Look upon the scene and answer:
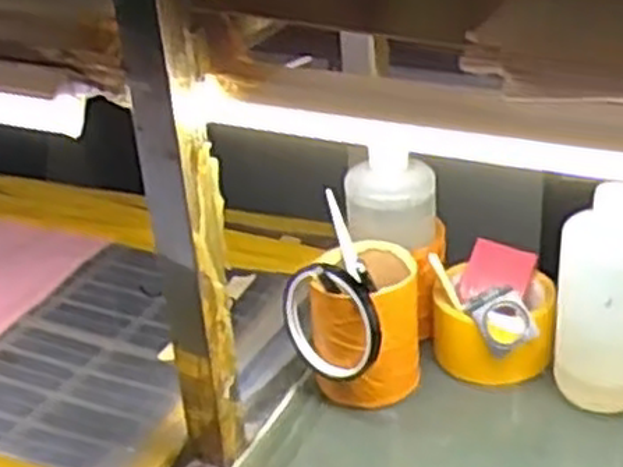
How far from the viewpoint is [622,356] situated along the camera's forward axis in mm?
660

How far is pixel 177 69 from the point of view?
1.777 feet

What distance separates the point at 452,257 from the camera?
776mm

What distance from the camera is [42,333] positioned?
0.818m

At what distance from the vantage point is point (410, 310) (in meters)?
0.705

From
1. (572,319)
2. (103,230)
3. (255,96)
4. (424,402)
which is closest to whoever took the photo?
(255,96)

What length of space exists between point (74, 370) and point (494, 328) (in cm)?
33.3

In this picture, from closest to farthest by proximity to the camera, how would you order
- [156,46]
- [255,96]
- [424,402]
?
1. [156,46]
2. [255,96]
3. [424,402]

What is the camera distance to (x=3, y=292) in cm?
99.8

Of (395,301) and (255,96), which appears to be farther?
(395,301)

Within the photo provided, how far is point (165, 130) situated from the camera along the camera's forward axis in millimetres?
556

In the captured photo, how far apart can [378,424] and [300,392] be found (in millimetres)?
71

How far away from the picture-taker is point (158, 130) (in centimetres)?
55.8

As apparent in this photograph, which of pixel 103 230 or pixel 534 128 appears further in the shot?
pixel 103 230

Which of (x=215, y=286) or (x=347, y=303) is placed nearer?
(x=215, y=286)

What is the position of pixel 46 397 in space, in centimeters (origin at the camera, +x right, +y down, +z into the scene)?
(-20.3, 12.6, 73.9)

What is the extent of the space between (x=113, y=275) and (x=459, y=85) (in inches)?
16.28

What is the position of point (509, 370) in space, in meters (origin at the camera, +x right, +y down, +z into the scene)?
(0.150, 0.103, 0.712)

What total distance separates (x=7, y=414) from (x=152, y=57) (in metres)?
0.343

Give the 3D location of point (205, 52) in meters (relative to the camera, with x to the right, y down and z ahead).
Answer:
(-0.064, -0.109, 0.576)

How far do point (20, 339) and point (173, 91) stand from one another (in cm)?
35.8

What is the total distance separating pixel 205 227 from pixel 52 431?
0.217 metres

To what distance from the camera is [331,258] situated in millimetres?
740
